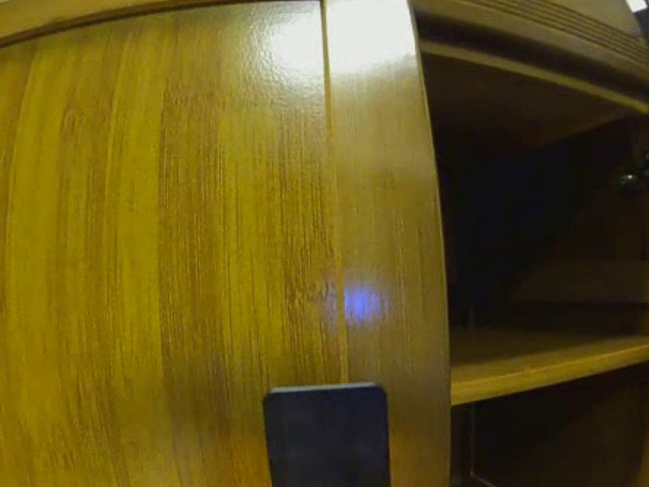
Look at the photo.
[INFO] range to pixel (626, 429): 32.0cm
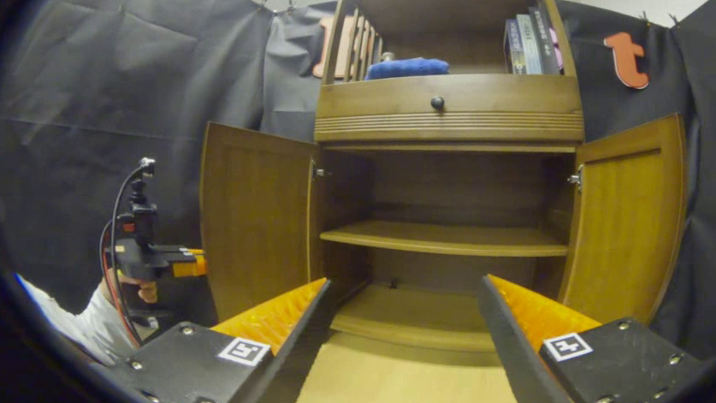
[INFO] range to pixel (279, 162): 51.0cm
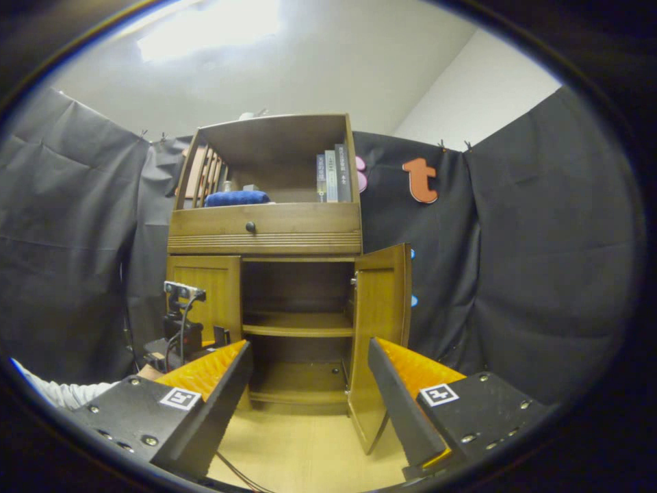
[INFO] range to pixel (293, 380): 62.8cm
